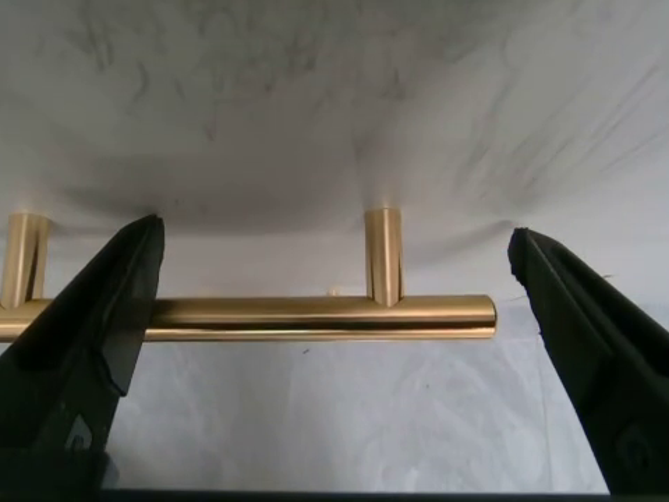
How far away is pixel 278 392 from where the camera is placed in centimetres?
51.2

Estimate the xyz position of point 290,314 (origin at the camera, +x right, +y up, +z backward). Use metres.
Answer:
(-0.012, -0.018, -0.127)

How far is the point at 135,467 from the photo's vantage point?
0.482m

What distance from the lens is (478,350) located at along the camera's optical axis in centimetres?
54.0

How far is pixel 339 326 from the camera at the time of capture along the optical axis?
0.127 meters

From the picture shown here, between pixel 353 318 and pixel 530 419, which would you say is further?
pixel 530 419

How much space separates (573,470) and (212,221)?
0.560 meters

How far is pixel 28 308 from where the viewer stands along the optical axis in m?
0.123

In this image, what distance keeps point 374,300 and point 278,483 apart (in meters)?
0.432

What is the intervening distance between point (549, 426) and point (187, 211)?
1.775 ft

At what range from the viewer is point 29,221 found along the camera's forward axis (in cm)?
13.2

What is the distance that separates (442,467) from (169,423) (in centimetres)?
30.8

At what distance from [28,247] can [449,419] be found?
1.617 feet

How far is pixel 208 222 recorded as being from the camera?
0.144 metres

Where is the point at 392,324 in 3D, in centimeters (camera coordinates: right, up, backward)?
(1.6, -2.0, -12.8)

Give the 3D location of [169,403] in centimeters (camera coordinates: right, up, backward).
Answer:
(-18.3, -16.9, -49.6)

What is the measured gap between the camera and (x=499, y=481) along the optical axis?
52.1 cm

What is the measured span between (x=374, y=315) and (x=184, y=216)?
6.5 centimetres

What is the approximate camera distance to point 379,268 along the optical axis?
13.1cm
